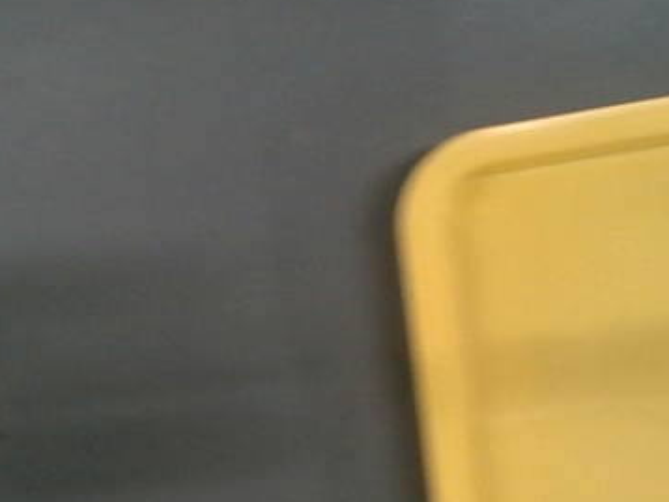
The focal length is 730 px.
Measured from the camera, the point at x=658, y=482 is 367 millimeters away.
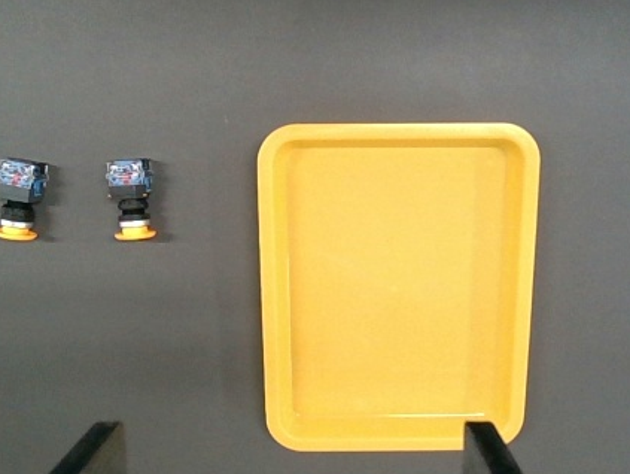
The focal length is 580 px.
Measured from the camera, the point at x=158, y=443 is 635 millimeters away.
